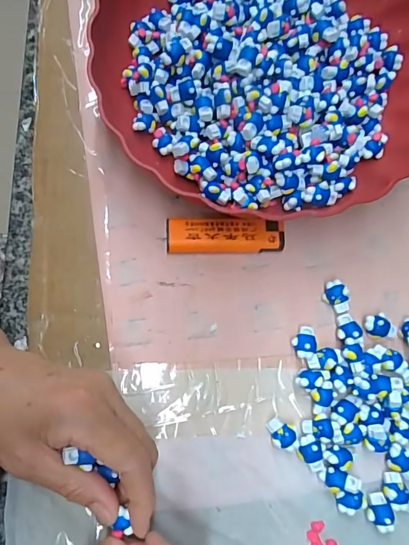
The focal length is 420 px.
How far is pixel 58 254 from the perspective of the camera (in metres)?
0.295

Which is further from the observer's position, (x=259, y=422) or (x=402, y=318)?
(x=402, y=318)

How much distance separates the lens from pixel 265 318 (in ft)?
0.984

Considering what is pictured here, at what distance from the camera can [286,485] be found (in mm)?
268

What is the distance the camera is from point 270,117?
311 millimetres

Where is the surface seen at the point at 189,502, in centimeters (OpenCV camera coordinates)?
(-1.0, 14.4, 25.5)

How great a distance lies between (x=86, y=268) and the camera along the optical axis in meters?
0.293

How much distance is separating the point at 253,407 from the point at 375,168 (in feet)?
0.625

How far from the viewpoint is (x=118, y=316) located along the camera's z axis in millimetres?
284

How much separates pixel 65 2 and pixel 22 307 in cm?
25.8

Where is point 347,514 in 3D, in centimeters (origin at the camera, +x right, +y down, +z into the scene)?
(8.6, 15.0, 26.3)

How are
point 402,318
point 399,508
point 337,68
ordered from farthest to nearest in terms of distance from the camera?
point 337,68, point 402,318, point 399,508

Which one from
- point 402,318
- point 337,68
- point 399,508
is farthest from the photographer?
point 337,68

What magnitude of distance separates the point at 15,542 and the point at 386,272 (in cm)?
30.7

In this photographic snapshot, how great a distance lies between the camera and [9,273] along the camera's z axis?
29.2cm

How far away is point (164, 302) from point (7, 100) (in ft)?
4.148

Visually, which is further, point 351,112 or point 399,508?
point 351,112

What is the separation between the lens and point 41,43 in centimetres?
34.8

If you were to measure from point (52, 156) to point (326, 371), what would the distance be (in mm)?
247

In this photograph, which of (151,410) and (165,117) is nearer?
(151,410)

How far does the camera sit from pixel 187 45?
0.312 meters

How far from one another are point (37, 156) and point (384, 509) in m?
0.335

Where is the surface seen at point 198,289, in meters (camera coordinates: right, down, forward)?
(-0.006, 0.013, 0.297)
